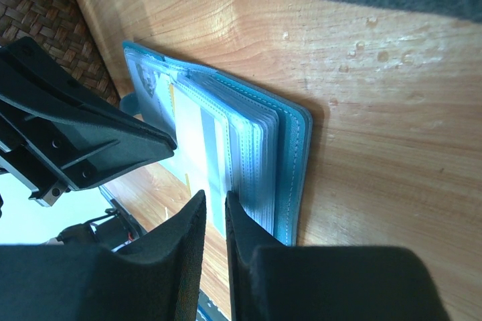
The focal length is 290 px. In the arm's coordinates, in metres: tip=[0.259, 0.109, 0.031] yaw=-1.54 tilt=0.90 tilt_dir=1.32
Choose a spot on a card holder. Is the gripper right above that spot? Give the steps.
Card holder: pixel (264, 133)
Where the gripper would land: (248, 178)
Gap right in the image ≈ 0.022 m
Gap up in the image ≈ 0.046 m
Image right, in the arm's axes = (cos(yaw), sin(yaw)) = (cos(-1.54), sin(-1.54)) = (0.031, -1.000)
Image up, in the arm's axes = (-sin(yaw), cos(yaw)) = (1.000, 0.031)
Move = gap right * image right + gap up * image up = 0.022 * (0.031, -1.000) + 0.046 * (1.000, 0.031) = (0.047, -0.021) m
Goal = tip + move = (0.259, 0.109) + (0.047, -0.021) = (0.306, 0.088) m
Length of the move = sqrt(0.047^2 + (-0.021)^2) = 0.051 m
Lined up (within 0.02 m)? 0.051 >= 0.02, so no
